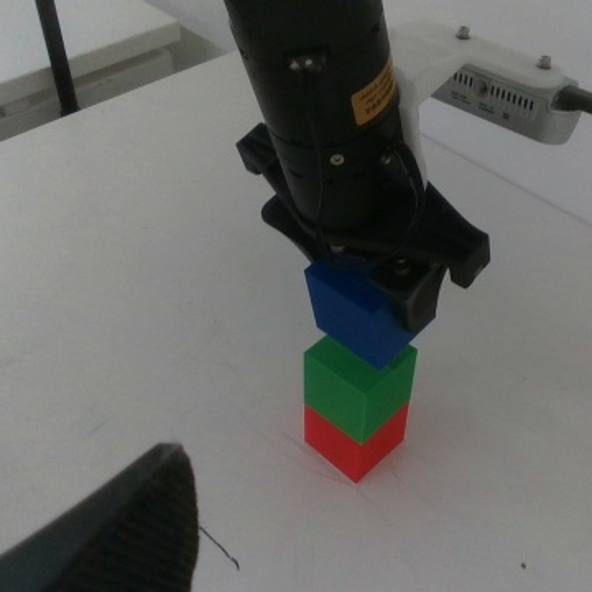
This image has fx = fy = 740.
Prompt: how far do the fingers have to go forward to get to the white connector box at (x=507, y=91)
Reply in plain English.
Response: Along the gripper's pointing direction, the white connector box at (x=507, y=91) lies ahead of the fingertips by 24.4 centimetres.

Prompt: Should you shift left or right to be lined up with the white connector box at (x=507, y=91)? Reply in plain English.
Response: With the gripper as reference, the white connector box at (x=507, y=91) sits to the right.

